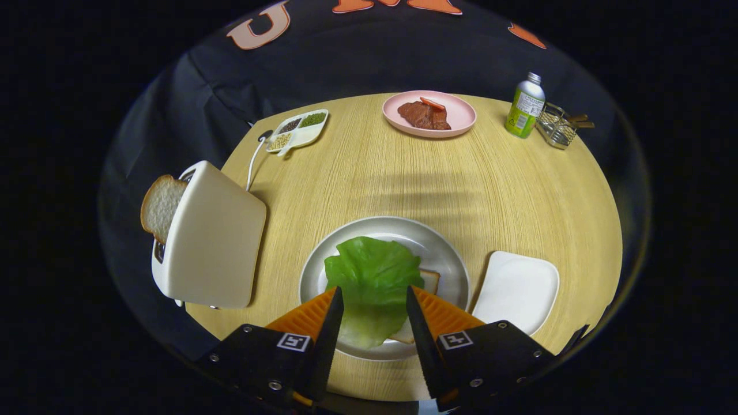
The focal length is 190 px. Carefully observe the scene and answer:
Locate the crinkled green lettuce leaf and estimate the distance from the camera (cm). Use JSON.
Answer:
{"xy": [372, 276], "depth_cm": 19.2}

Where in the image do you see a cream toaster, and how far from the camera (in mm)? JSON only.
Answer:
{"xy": [214, 242], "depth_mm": 177}

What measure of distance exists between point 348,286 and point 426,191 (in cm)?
18.7

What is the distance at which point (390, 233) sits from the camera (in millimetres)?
241

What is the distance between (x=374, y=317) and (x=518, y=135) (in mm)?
462

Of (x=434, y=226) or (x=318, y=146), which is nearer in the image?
(x=434, y=226)

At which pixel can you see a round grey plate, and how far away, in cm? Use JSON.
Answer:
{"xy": [450, 259], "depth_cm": 20.5}

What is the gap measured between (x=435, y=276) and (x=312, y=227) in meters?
0.194

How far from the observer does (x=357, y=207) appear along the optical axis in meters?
0.283

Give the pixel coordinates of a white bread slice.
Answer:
(160, 206)

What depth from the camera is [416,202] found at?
268 mm

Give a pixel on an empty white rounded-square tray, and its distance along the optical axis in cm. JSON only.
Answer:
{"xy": [516, 288], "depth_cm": 17.5}

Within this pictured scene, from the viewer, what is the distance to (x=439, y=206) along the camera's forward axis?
257 millimetres

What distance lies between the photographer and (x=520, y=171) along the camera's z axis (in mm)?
253

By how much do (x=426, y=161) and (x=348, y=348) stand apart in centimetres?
33.3

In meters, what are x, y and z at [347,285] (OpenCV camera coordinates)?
(-0.029, 0.087, 0.190)

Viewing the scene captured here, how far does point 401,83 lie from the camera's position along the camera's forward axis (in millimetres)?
439

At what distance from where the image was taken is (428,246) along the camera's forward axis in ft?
0.727

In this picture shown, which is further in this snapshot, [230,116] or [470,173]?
[230,116]

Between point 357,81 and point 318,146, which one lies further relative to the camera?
point 357,81

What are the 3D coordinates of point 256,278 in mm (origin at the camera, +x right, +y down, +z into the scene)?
(-198, 122, 256)

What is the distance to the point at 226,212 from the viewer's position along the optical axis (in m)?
0.201

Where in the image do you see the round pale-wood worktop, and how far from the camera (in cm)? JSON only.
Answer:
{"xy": [490, 190], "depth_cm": 25.1}
